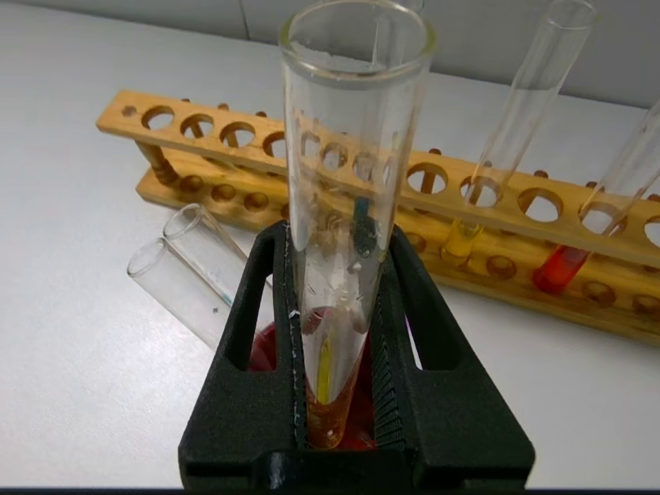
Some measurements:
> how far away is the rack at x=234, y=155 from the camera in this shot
The depth is 26.6 cm.
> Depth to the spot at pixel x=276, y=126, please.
Maybe 27.6 cm.
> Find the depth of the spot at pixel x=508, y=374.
Roughly 28.4 cm from the viewpoint.
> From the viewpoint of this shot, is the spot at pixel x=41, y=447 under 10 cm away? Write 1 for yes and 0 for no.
0
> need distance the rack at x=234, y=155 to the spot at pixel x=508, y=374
My estimate is 21.5 cm.
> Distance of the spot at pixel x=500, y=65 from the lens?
It's about 41.0 cm away.
